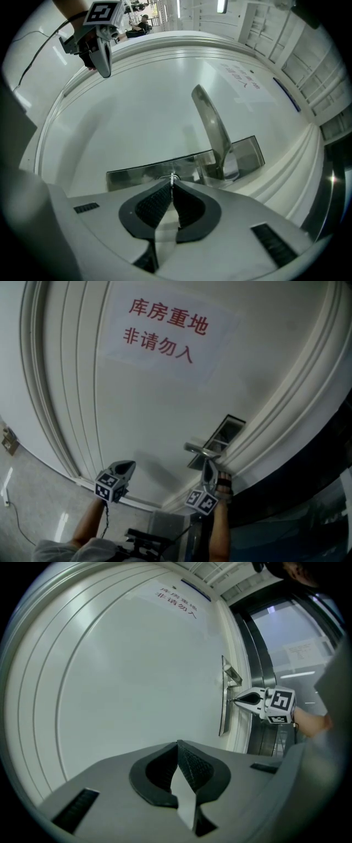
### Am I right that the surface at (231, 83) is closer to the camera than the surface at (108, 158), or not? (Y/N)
N.

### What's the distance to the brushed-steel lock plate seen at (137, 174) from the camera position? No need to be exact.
14 cm.

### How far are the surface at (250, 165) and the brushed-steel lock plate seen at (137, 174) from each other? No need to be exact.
22 cm.

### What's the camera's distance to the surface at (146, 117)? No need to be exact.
18 cm.

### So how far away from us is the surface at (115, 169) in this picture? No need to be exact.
14 cm.

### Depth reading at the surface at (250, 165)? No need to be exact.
13 cm.

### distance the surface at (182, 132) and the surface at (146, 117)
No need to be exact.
9 cm.

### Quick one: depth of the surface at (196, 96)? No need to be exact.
11 cm.

